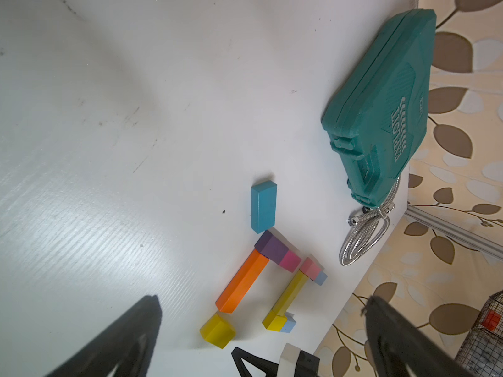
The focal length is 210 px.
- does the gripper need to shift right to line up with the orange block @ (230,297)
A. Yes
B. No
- B. No
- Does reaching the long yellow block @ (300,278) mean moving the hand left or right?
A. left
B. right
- B. right
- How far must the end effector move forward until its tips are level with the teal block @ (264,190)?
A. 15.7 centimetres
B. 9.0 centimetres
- A. 15.7 centimetres
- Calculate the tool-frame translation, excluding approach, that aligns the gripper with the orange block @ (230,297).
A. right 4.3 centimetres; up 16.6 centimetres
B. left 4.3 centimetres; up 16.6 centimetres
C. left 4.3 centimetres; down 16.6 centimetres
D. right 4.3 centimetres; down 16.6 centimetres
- C. left 4.3 centimetres; down 16.6 centimetres
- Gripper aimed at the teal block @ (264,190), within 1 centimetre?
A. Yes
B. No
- B. No
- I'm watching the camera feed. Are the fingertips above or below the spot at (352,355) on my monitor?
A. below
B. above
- B. above
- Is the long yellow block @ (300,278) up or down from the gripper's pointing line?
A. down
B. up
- A. down
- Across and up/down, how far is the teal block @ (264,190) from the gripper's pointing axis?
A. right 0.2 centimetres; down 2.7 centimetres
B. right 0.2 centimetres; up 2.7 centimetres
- A. right 0.2 centimetres; down 2.7 centimetres
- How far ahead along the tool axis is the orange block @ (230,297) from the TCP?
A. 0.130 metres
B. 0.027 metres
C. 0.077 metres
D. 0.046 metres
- A. 0.130 metres
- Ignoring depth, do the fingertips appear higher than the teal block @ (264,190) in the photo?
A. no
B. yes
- A. no
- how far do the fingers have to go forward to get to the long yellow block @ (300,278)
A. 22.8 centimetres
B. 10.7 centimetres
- A. 22.8 centimetres
